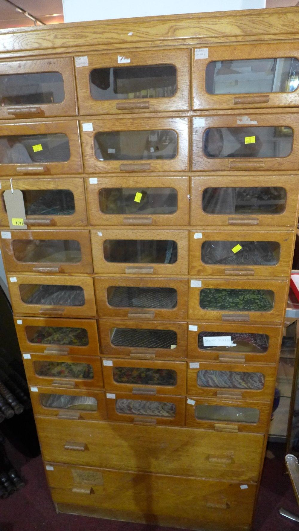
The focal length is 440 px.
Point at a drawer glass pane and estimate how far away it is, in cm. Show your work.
Pixel: (247, 142)
Endpoints: (203, 144), (292, 140)
Span in the image = √((292 − 203)² + (144 − 140)²) = 89 px
True span ≈ 25.3 cm
Depth = focal length × true span / span in the image = 440 × 25.3 / 89 = 125.1 cm
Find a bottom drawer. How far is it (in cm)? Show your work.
Pixel: (152, 448)
Endpoints: (40, 438), (260, 459)
Span in the image = √((260 − 40)² + (459 − 438)²) = 221 px
True span ≈ 79.6 cm
Depth = focal length × true span / span in the image = 440 × 79.6 / 221 = 158.5 cm
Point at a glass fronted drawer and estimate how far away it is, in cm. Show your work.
Pixel: (134, 82)
Endpoints: (77, 86), (188, 77)
Span in the image = √((188 − 77)² + (86 − 77)²) = 111 px
True span ≈ 31.1 cm
Depth = focal length × true span / span in the image = 440 × 31.1 / 111 = 123.3 cm
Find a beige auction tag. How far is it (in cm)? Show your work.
Pixel: (15, 208)
Endpoints: (10, 190), (18, 228)
Span in the image = √((18 − 10)² + (228 − 190)²) = 39 px
True span ≈ 11.9 cm
Depth = focal length × true span / span in the image = 440 × 11.9 / 39 = 134.3 cm
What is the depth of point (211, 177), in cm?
124.6
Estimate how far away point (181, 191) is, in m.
1.262
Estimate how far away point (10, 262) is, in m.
1.419
